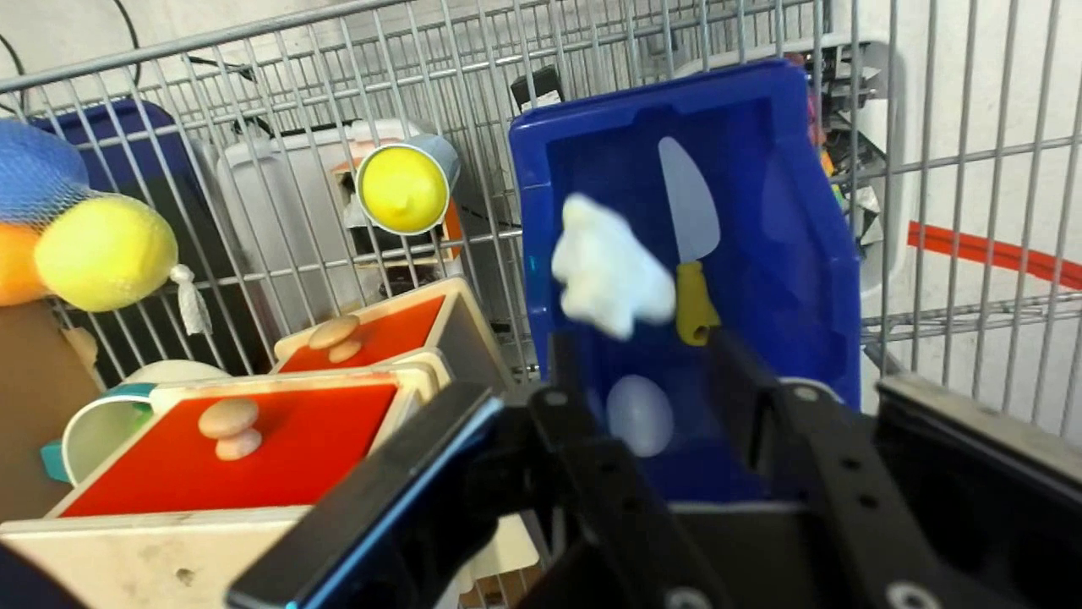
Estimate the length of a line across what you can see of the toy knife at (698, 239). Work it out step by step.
Physical span ≈ 2.5 cm
Edge pixels: (677, 242), (719, 237)
Span in the image = √((719 - 677)² + (242 - 237)²) = 42 px
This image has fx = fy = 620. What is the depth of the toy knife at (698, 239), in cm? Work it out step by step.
Distance = focal length × physical span / span in the image = 620 × 2.5 / 42 = 36.9 cm
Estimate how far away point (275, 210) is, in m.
0.820
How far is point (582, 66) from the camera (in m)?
0.919
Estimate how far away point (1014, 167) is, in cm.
103.9
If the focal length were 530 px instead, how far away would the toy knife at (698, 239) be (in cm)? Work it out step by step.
Distance = focal length × physical span / span in the image = 530 × 2.5 / 42 = 31.5 cm
